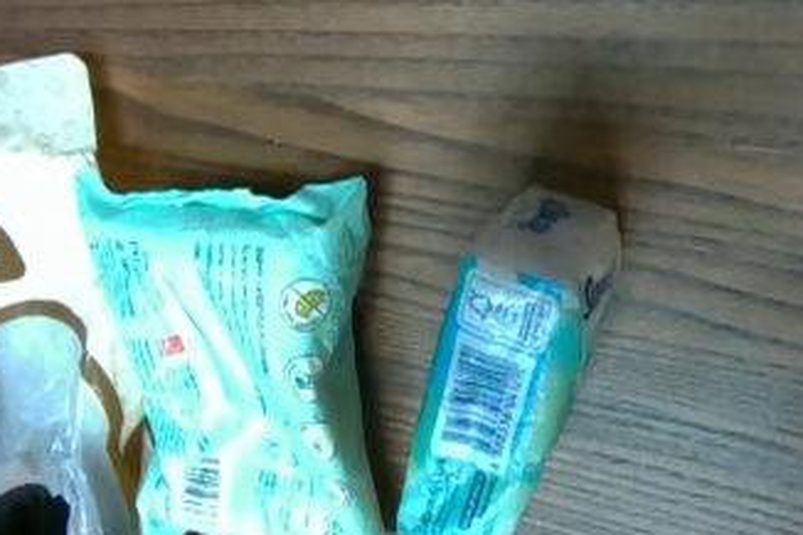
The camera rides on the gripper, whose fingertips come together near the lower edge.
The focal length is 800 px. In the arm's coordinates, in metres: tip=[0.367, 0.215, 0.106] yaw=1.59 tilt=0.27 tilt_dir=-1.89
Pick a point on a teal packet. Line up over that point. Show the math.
Teal packet: pixel (533, 292)
Going straight down, the gripper lands at: (575, 319)
Gap right in the image ≈ -0.008 m
Gap up in the image ≈ 0.005 m
Image right, in the arm's axes = (cos(yaw), sin(yaw)) = (cos(1.59), sin(1.59)) = (-0.019, 1.000)
Image up, in the arm's axes = (-sin(yaw), cos(yaw)) = (-1.000, -0.019)
Move = gap right * image right + gap up * image up = -0.008 * (-0.019, 1.000) + 0.005 * (-1.000, -0.019) = (-0.005, -0.008) m
New position = tip + move = (0.367, 0.215) + (-0.005, -0.008) = (0.362, 0.207) m
Length of the move = sqrt((-0.005)^2 + (-0.008)^2) = 0.009 m
Lined up before the move (within 0.02 m)? 0.009 < 0.02, so yes
